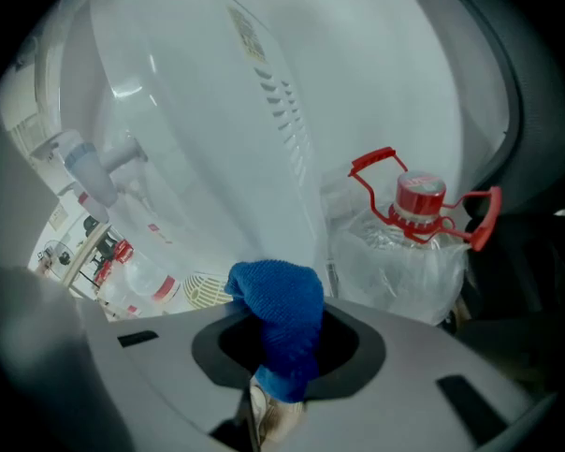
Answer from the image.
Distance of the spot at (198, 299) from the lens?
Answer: about 20.2 cm
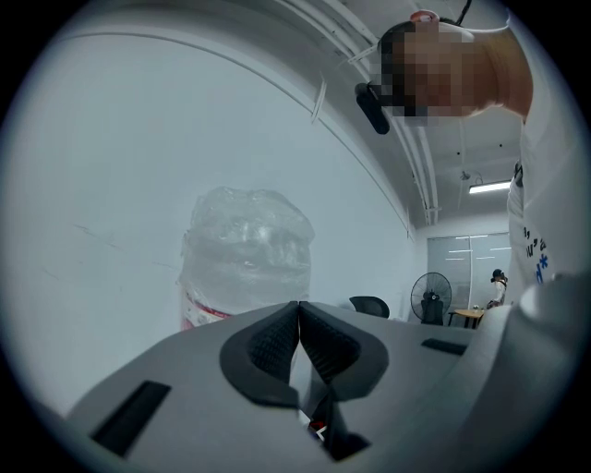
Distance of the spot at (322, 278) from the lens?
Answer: about 62.2 cm
